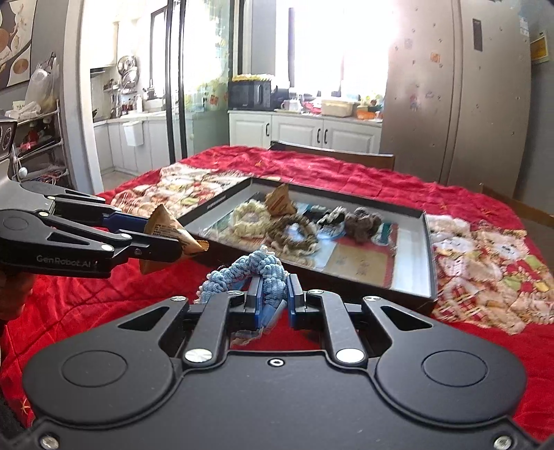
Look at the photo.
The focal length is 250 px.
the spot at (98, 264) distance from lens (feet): 0.4
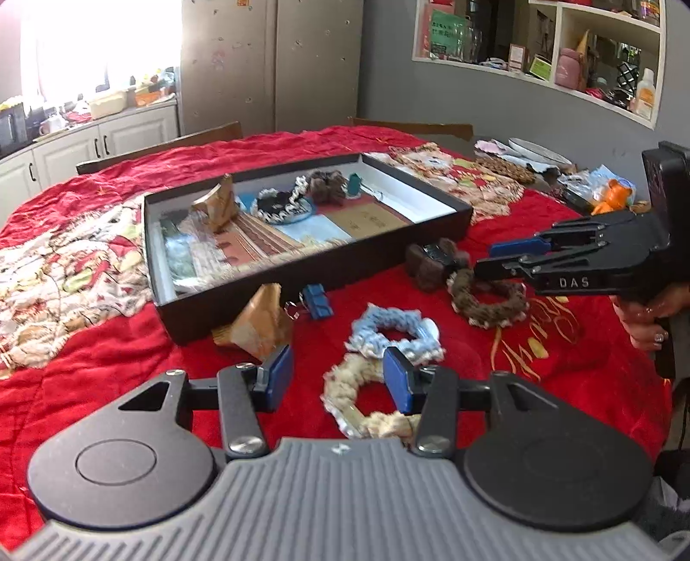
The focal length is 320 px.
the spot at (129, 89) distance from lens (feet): 4.5
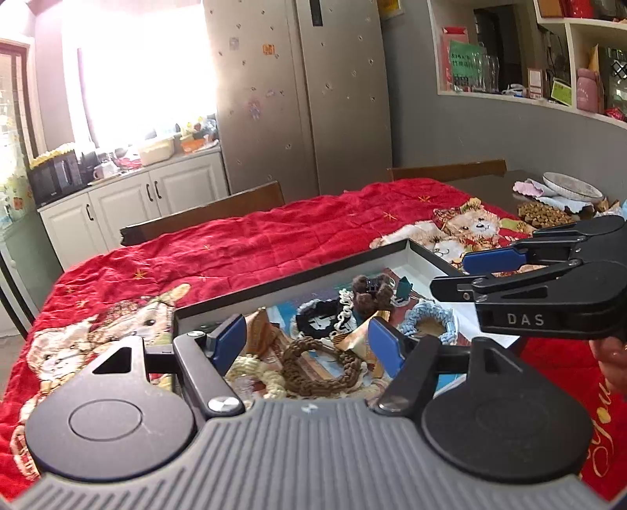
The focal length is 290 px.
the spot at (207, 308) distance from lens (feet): 1.0
